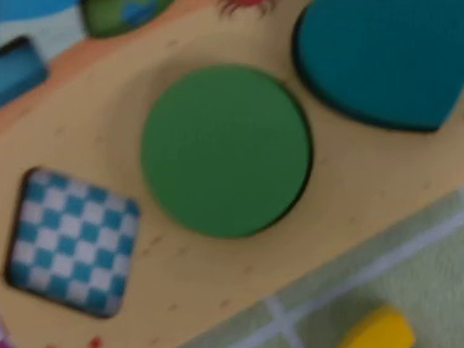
With x increasing to the right across the image, is the x-coordinate of the teal heart less than that of the green circle?
No.

When the teal heart is dragged toward the photo's centre, which side of it trails, left or right?
Right.

If a gradient fades the image to black at its bottom edge, which of the green circle or the teal heart would be dimmed more?
The green circle.

